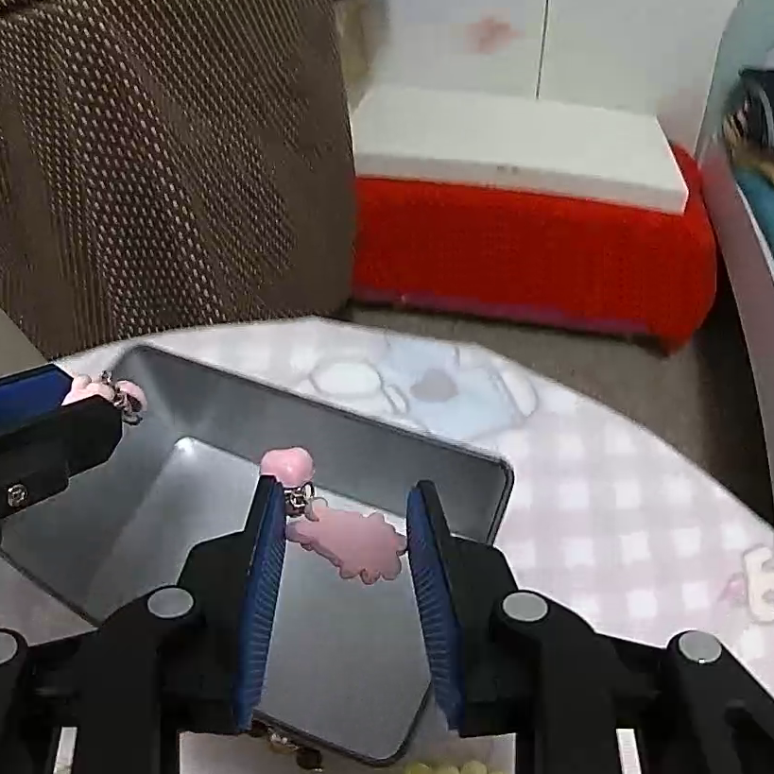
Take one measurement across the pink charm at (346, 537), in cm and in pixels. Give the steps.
True span ≈ 1.3 cm
Edge pixels: (338, 568), (353, 511)
Span in the image = sqrt((353 - 338)^2 + (568 - 511)^2) = 59 px
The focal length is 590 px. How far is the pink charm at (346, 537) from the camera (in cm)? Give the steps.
Distance = focal length * true span / span in the image = 590 * 1.3 / 59 = 13.0 cm
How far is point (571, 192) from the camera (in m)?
0.922
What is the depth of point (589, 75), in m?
1.030
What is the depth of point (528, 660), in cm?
6.8
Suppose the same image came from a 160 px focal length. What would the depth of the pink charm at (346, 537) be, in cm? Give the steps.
Distance = focal length * true span / span in the image = 160 * 1.3 / 59 = 3.5 cm
